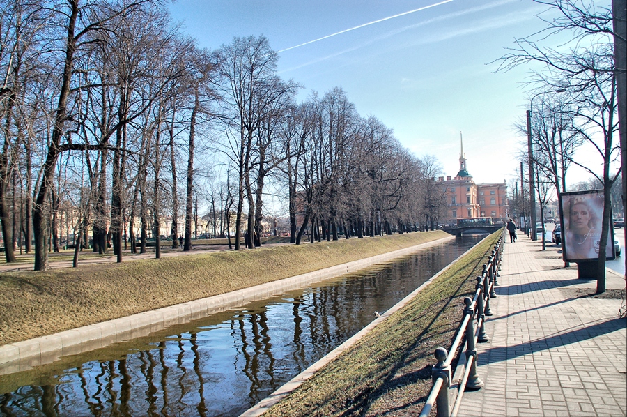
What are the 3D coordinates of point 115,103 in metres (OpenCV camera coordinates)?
(-10.96, -5.80, 25.28)

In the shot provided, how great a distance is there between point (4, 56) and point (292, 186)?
83.6 feet

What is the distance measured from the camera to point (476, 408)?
4.94 m

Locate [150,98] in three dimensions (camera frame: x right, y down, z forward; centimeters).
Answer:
(-709, -476, 1984)

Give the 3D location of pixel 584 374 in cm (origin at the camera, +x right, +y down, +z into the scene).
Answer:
(337, 207, 570)

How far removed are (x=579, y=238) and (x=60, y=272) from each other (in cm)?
1670

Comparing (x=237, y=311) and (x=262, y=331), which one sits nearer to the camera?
(x=262, y=331)

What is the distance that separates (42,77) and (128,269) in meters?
7.33

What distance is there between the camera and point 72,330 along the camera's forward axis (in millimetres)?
12570

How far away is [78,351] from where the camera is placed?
469 inches

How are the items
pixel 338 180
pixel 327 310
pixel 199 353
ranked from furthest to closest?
pixel 338 180
pixel 327 310
pixel 199 353

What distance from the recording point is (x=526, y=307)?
34.9 feet

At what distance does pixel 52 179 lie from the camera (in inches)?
621

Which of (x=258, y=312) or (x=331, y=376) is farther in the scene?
(x=258, y=312)

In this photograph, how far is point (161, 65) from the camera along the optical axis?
20.8 metres

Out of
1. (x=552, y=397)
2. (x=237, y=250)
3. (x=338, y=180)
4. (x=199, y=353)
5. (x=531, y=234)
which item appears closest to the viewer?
(x=552, y=397)

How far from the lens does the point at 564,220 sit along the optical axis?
47.6 ft

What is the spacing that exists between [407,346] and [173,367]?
5395 mm

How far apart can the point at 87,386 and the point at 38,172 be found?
9470 millimetres

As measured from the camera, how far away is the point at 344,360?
8.65 meters

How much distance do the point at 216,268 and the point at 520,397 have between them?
59.1 ft

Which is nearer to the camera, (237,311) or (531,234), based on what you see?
(237,311)

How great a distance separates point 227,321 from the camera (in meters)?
15.3
